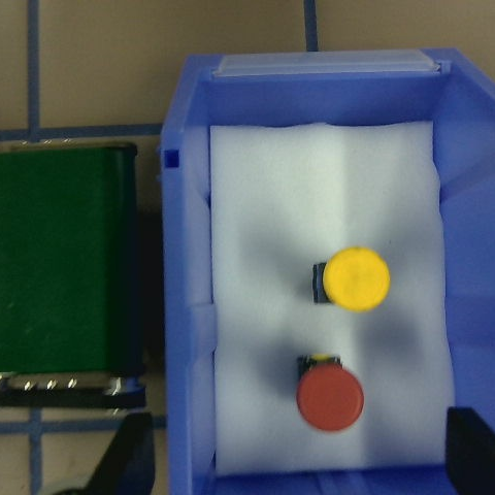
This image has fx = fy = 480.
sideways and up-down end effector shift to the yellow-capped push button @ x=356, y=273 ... right: 42 millimeters; up: 33 millimeters
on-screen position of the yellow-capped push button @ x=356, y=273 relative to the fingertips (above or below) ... above
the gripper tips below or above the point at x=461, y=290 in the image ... below
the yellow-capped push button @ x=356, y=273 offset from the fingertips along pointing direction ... 116 millimeters
